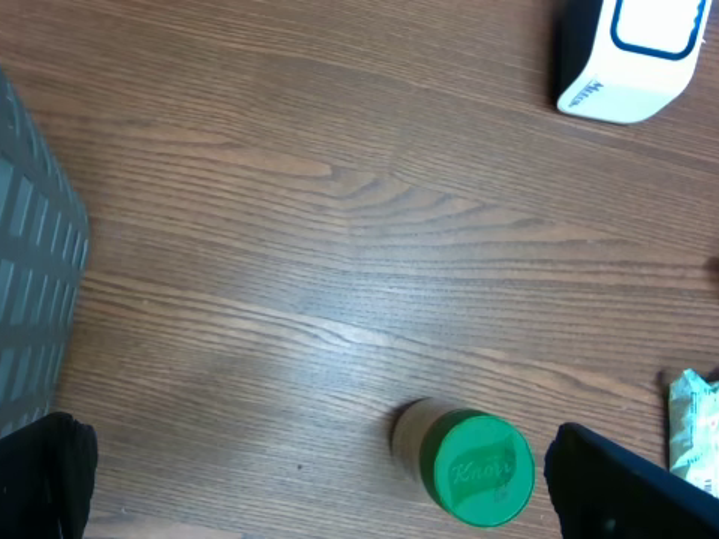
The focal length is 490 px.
Estimate the distance between the camera and point (6,410).
Point (6,410) sits about 208 mm away.
Estimate the distance between the camera and point (131,216).
Point (131,216) sits about 352 mm away.
Estimate the distance between the camera and point (156,393).
Point (156,393) sits about 339 mm away.
